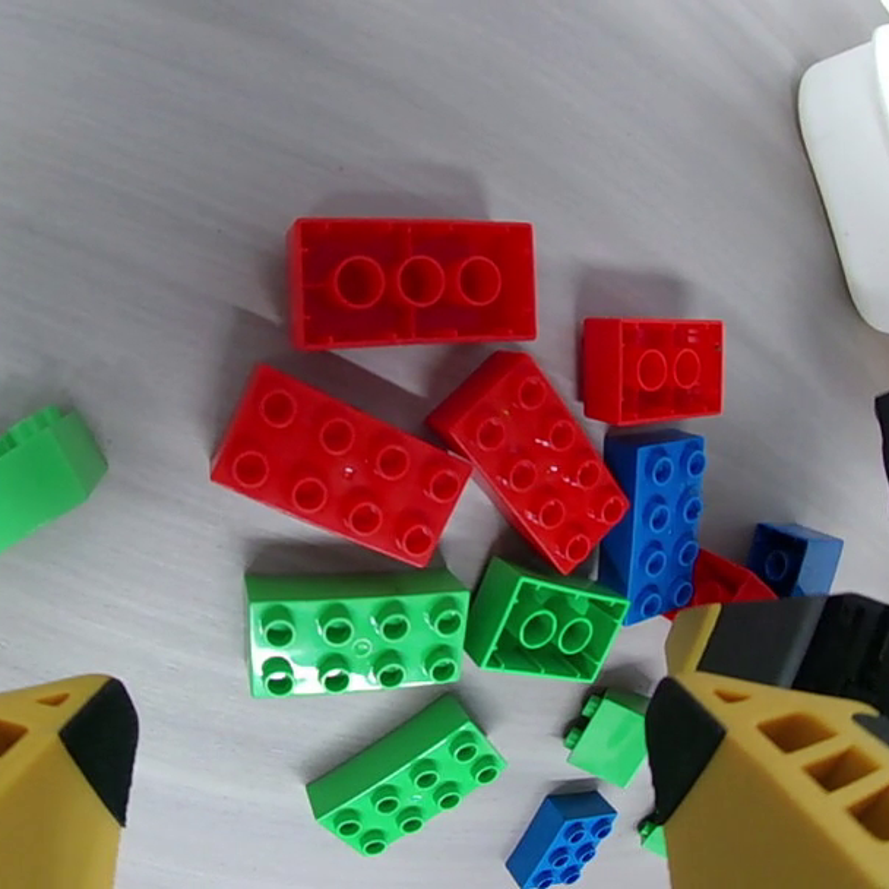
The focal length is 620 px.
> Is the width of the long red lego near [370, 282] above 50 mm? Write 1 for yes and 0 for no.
0
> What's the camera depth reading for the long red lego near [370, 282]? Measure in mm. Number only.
151
